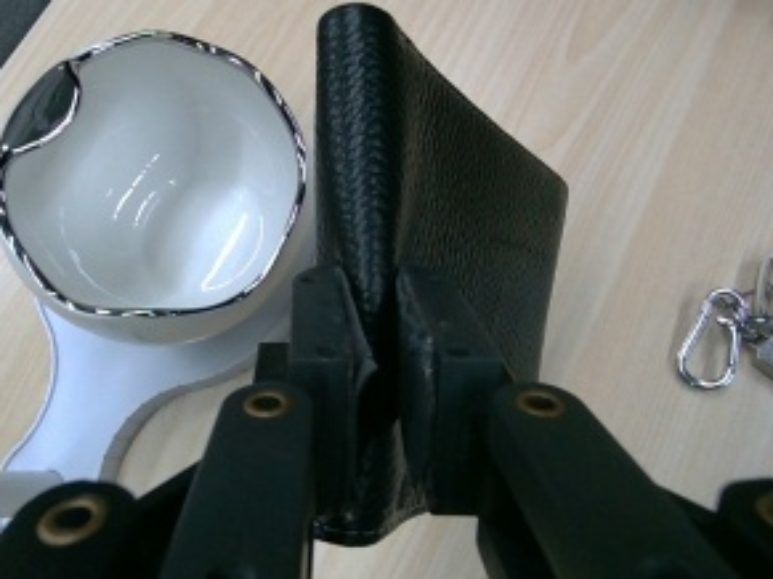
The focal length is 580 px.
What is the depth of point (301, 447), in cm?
6.4
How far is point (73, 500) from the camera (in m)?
0.06
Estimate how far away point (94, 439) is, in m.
0.28
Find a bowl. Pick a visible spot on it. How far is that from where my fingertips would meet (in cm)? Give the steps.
Where the fingertips would meet: pixel (370, 308), depth ≈ 11.4 cm
Bowl: pixel (150, 160), depth ≈ 29.6 cm
Ahead = object depth - fingertip depth = 29.6 - 11.4 = 18.2 cm
Right of the fingertips ≈ -9.7 cm
Down from the fingertips ≈ -6.4 cm
Straight-line distance = sqrt(ahead^2 + right^2 + down^2) = sqrt(18.2^2 + (-9.7)^2 + (-6.4)^2) = 21.6 cm
